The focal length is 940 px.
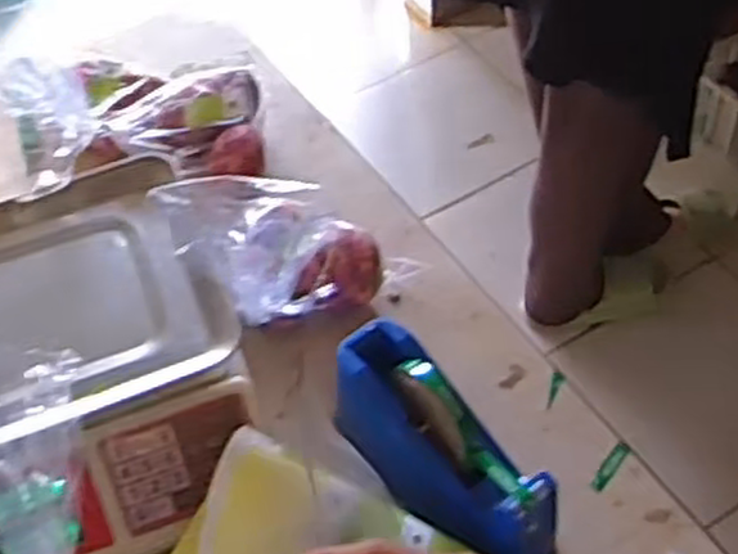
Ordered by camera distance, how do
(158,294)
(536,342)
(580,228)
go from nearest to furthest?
(158,294), (580,228), (536,342)

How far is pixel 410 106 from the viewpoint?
2.218 metres

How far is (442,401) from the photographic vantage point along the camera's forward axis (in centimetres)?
65.1

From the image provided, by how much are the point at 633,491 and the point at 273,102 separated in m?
0.536

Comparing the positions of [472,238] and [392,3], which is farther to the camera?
[392,3]

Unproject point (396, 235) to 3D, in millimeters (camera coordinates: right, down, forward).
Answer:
(26, -37, 885)

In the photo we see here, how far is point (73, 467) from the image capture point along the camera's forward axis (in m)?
0.613

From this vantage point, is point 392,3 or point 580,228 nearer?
point 580,228

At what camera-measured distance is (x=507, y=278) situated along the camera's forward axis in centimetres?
187.6

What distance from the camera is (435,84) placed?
2160 millimetres

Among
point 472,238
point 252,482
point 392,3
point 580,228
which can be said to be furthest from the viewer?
point 392,3

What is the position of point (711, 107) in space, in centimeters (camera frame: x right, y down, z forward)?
(67.7, -33.1, 189.1)

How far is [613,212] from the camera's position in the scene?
57.52 inches

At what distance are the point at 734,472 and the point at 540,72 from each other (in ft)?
2.624

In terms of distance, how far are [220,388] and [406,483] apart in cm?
15.7

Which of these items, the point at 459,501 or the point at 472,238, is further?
the point at 472,238

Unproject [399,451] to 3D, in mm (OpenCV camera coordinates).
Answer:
(22, 128, 677)

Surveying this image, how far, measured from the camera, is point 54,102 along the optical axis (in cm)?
79.0

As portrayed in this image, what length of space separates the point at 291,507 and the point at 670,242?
1.309 meters

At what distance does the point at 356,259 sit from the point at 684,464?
38.69 inches

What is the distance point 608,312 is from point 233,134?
3.263ft

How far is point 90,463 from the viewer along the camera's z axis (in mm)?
670

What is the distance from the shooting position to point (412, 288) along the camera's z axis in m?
0.846
